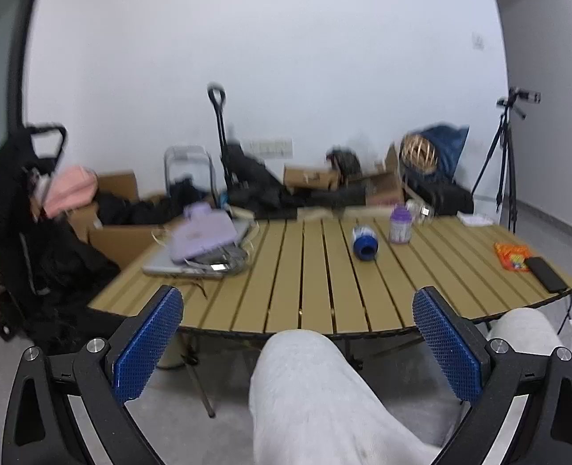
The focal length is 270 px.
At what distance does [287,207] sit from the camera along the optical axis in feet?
3.396

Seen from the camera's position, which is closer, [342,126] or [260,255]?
[260,255]

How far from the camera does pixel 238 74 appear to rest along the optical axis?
123.8 centimetres

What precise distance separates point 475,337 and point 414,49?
1.593 metres

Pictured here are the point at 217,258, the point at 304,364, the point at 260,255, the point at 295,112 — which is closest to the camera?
the point at 304,364

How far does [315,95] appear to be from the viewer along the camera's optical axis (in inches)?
49.59

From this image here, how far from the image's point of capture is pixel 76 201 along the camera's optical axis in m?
1.180

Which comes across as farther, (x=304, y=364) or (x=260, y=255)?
(x=260, y=255)

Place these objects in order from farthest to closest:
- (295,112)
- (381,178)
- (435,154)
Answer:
(295,112) > (435,154) > (381,178)

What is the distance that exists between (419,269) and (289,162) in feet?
3.212

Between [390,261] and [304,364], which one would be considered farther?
[390,261]

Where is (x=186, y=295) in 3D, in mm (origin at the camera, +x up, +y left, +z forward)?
(-137, 210, 542)

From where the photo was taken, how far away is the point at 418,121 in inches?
49.58

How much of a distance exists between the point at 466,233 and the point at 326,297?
21.41 inches

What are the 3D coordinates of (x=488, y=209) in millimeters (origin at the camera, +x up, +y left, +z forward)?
(116, -1220, 1316)

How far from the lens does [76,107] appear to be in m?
1.304

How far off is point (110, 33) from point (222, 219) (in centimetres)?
157.4

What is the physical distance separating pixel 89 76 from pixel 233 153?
124.9 centimetres

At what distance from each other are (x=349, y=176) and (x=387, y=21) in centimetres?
95.8

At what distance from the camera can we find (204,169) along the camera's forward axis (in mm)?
1428

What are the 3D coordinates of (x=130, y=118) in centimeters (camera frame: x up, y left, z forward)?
(65.9, 94.4, 133.6)

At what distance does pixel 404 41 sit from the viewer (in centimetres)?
110.5

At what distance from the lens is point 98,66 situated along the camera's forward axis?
3.947 ft
